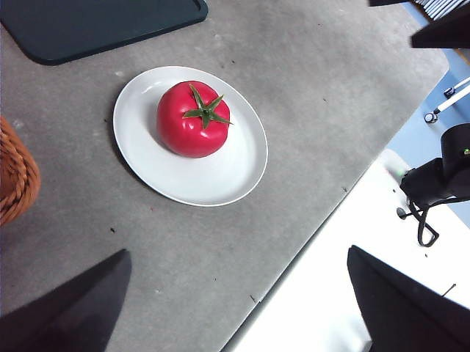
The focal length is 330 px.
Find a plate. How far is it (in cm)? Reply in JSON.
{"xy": [228, 172], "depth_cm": 40.7}
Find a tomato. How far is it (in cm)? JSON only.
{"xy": [192, 119], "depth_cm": 35.2}
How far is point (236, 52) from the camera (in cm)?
50.6
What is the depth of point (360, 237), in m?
0.461
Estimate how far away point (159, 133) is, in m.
0.367
